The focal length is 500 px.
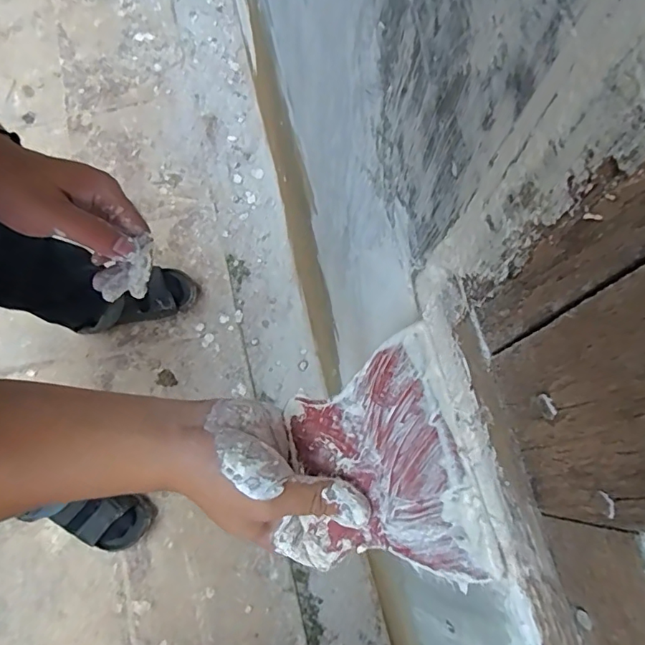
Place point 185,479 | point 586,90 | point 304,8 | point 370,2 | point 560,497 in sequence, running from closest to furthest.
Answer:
1. point 586,90
2. point 560,497
3. point 370,2
4. point 185,479
5. point 304,8

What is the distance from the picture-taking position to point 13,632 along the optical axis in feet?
2.938

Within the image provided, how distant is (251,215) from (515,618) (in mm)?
1007

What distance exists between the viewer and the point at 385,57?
0.227m

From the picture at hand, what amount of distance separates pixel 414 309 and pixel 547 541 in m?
0.127

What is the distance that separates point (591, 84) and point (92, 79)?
1431mm

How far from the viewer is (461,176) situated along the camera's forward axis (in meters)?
0.184

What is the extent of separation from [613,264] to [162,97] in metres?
1.322

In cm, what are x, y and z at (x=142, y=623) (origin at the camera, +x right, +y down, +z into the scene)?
(-32.5, 54.4, 90.4)

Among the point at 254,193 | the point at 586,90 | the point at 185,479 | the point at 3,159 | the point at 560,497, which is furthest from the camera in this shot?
the point at 254,193

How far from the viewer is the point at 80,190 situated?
308 millimetres

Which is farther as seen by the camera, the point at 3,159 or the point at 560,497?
the point at 3,159

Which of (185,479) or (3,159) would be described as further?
(3,159)

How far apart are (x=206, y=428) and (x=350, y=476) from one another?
0.272 ft

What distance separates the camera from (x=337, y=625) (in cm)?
89.7

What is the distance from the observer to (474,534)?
0.232 meters

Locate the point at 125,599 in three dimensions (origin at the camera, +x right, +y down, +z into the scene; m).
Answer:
(-0.360, 0.507, 0.915)

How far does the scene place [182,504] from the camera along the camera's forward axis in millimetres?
950

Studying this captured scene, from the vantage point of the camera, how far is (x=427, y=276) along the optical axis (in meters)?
0.245

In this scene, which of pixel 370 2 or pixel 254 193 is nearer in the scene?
pixel 370 2

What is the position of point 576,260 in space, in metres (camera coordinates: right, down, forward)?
(0.067, -0.016, 0.131)

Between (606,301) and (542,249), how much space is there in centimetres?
3.0

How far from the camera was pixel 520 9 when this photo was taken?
0.413 ft
